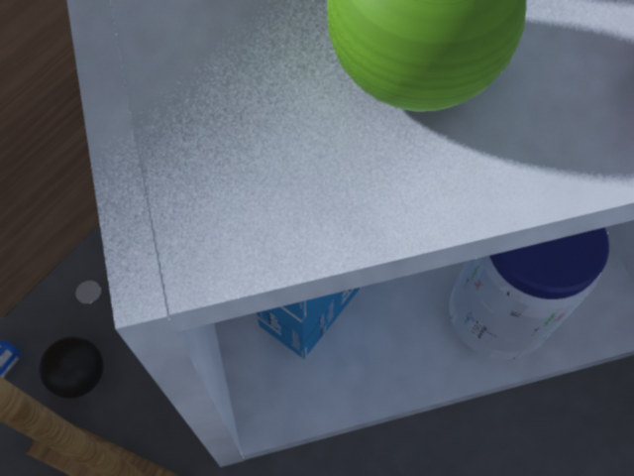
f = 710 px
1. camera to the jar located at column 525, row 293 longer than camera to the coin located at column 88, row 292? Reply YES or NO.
NO
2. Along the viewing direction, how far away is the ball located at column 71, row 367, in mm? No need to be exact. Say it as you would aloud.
four hundred eighty-one millimetres
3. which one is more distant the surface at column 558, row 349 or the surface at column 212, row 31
the surface at column 558, row 349
